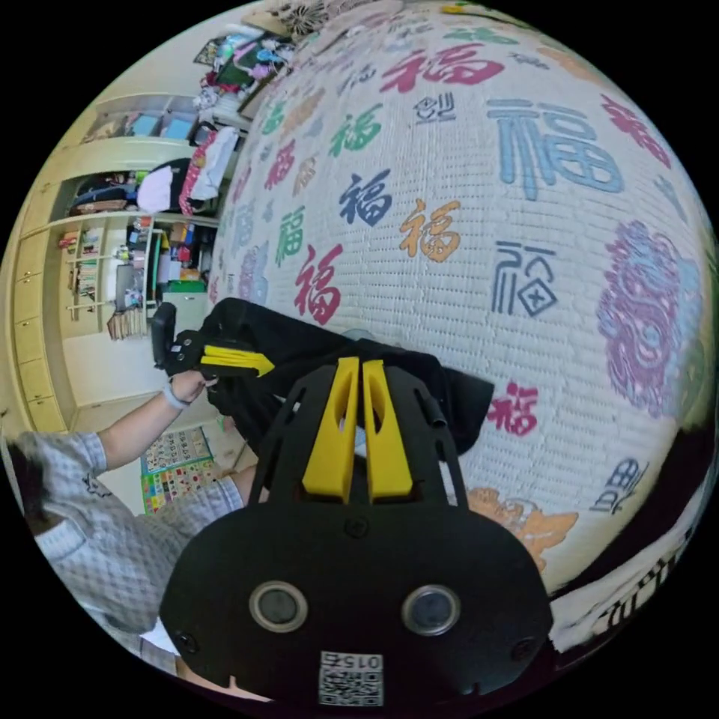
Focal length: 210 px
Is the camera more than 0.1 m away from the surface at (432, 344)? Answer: Yes.
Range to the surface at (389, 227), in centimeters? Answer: 18.4 cm.
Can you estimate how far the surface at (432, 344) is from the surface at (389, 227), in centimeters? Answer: 12.5 cm.
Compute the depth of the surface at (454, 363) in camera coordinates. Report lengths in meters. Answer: 0.169 m.
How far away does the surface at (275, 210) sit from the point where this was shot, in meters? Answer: 0.316 m.
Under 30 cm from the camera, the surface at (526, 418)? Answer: Yes.
